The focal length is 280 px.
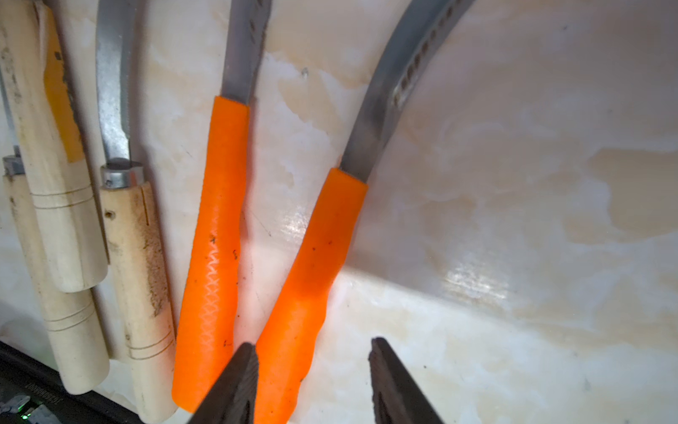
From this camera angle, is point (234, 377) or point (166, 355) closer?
point (234, 377)

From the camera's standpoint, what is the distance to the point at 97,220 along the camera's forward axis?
0.14m

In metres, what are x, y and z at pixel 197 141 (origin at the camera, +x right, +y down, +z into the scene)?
(-0.064, -0.029, 0.121)

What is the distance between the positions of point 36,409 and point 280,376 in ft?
0.71

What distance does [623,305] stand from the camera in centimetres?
10.7

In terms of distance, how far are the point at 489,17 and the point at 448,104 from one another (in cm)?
2.5

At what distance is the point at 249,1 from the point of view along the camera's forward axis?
3.85 inches

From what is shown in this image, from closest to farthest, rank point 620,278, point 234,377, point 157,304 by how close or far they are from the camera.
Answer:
1. point 234,377
2. point 620,278
3. point 157,304

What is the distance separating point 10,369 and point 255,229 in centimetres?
26.2

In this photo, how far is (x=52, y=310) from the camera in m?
0.15

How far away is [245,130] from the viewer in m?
0.11

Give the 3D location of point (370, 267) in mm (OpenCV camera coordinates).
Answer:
(13, 21, 122)

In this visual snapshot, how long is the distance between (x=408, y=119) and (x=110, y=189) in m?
0.13

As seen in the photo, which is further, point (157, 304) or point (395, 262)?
point (157, 304)

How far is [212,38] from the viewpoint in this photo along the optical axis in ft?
0.35

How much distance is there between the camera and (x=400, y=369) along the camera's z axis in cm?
8.4

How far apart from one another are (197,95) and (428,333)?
136 mm

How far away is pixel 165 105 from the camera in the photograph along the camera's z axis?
119mm

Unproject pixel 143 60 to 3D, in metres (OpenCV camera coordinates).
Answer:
(-0.085, -0.062, 0.113)

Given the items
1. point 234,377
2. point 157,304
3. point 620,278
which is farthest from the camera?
point 157,304

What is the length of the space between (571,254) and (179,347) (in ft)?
0.55

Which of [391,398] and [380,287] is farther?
[380,287]

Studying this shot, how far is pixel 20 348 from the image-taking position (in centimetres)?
20.9
